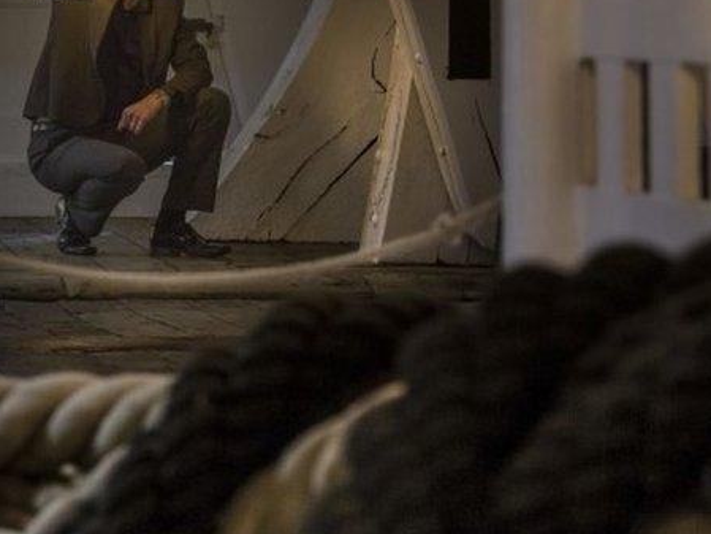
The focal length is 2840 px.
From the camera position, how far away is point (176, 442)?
263cm

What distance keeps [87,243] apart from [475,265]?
82.3 inches

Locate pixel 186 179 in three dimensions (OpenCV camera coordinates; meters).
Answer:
(-0.89, -0.46, 15.00)

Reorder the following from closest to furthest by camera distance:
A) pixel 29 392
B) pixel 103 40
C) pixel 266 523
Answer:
pixel 266 523 → pixel 29 392 → pixel 103 40

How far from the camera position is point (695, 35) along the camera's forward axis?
3293 mm

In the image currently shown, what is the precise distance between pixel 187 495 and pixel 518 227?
107cm

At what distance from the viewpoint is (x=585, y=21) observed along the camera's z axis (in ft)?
11.6

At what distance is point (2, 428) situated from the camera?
10.4ft

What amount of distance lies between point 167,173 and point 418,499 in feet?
51.1

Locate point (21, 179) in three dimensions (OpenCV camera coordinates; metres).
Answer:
(-2.06, -0.54, 17.49)

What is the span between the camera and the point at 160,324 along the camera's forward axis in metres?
12.0

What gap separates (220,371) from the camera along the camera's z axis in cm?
270

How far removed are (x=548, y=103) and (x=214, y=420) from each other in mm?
1018

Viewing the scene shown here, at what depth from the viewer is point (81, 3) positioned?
15.0 meters

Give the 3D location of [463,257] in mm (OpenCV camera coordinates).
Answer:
(551, -49, 14582)

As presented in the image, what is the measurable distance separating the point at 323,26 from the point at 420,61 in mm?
1203

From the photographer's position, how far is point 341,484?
2368 mm

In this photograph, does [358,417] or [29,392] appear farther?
[29,392]

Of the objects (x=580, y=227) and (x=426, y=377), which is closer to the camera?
(x=426, y=377)

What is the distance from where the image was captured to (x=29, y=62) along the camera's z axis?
17498mm

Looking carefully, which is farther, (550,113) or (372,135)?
(372,135)

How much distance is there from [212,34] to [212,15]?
1.06 ft

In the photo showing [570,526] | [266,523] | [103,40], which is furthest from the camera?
[103,40]
